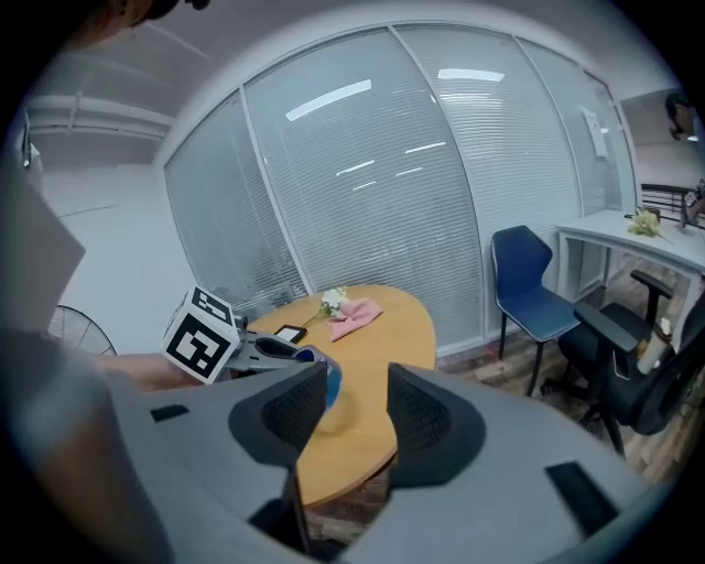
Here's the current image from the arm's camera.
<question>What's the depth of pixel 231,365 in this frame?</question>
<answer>13.6 centimetres</answer>
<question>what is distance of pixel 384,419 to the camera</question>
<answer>22.3 centimetres</answer>
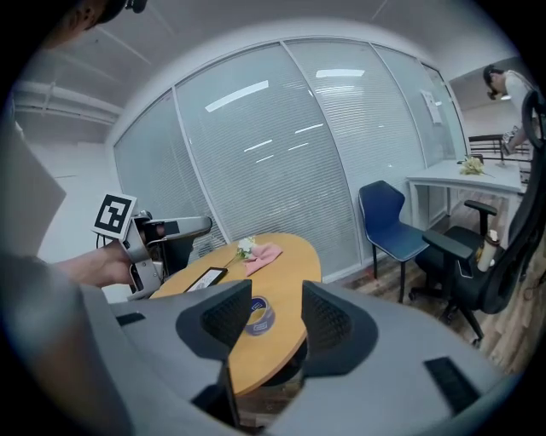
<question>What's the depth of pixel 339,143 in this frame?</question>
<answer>83.7 centimetres</answer>
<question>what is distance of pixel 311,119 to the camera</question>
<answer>80.5 centimetres</answer>
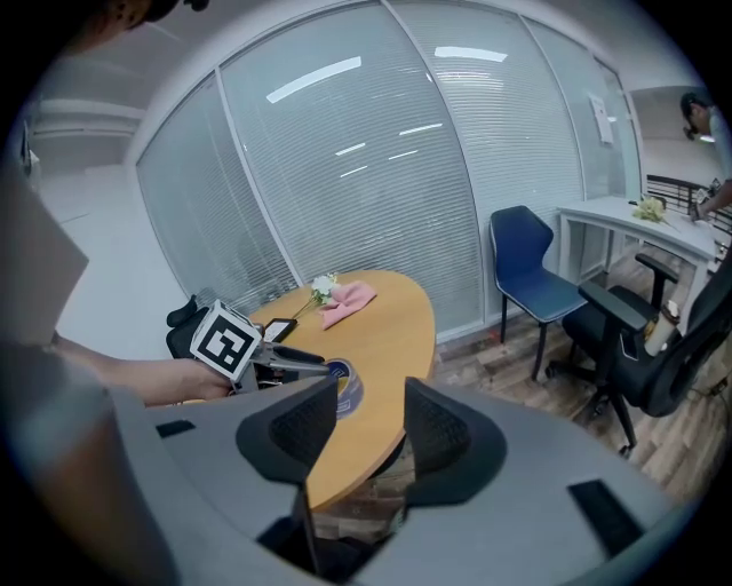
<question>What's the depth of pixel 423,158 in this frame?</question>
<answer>69.5 centimetres</answer>
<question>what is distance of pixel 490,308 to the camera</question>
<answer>104.5 centimetres</answer>
